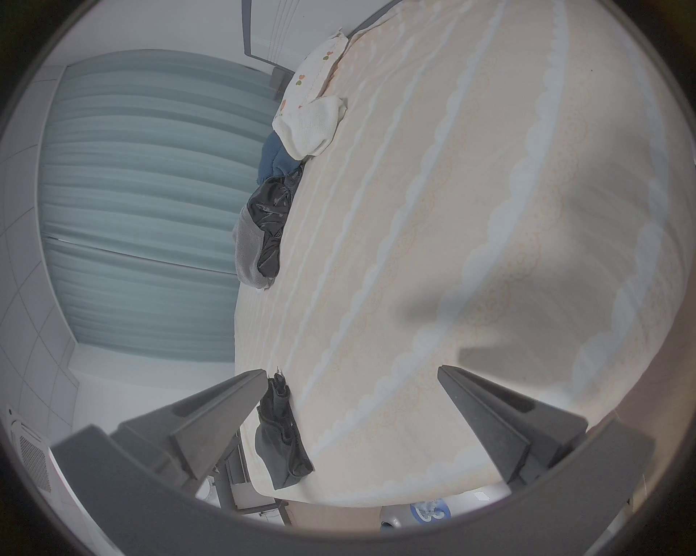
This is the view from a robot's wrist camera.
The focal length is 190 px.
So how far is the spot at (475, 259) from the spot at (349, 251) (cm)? 13.2 cm
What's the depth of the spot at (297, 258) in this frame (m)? 0.337 m
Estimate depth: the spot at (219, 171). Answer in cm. 115.0 cm
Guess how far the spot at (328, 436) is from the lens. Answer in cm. 18.5 cm
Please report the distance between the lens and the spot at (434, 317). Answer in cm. 11.4 cm
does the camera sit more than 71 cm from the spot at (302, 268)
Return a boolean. false
